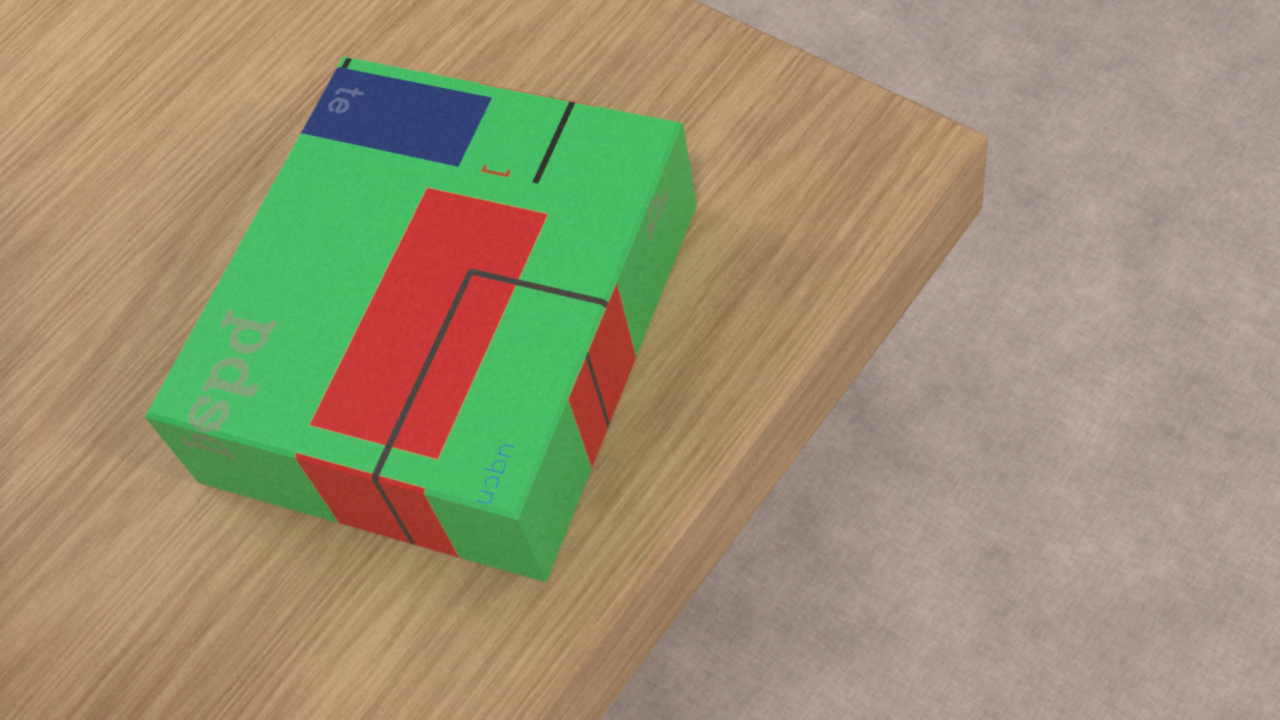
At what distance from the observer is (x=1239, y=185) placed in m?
1.408

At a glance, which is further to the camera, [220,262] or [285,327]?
[220,262]

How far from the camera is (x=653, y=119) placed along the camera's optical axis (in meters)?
0.308

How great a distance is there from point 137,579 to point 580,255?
10.3cm

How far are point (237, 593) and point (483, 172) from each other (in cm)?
9.1

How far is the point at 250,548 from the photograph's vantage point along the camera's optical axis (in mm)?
305

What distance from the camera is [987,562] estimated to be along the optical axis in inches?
49.70

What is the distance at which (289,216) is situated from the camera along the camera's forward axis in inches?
12.12

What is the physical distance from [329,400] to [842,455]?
1.065m

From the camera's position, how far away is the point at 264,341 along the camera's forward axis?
0.965 ft

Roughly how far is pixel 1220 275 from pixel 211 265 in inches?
46.32

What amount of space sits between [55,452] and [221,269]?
0.164ft

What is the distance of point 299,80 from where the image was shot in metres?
0.364

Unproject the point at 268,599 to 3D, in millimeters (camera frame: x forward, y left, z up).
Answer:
(299, 68, -44)

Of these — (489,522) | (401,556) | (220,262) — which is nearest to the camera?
(489,522)

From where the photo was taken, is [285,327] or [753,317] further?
[753,317]

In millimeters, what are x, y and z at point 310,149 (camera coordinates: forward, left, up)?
(316, 64, 41)

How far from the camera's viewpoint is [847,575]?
127.2cm

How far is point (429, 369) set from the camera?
0.940 ft

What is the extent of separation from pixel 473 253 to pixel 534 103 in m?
0.036

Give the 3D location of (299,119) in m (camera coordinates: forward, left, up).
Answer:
(0.358, 0.075, 0.053)

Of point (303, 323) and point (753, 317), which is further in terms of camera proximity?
point (753, 317)

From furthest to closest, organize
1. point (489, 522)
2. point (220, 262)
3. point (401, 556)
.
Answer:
point (220, 262) > point (401, 556) > point (489, 522)
